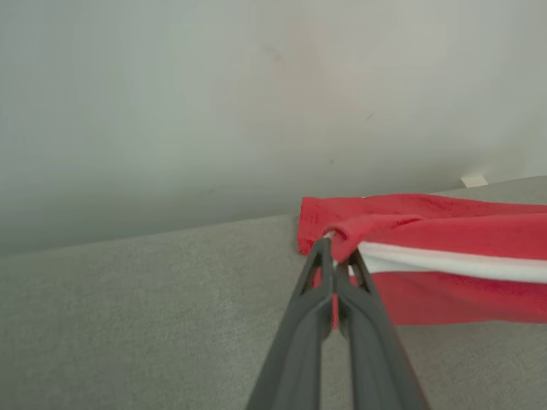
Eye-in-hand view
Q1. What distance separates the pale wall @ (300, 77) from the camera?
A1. 32.8 cm.

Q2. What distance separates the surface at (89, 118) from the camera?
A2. 32.4 cm.

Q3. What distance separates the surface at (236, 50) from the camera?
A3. 29.2 cm.

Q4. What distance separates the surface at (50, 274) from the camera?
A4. 27.3 cm.

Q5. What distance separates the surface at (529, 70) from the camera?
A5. 37.6 cm.

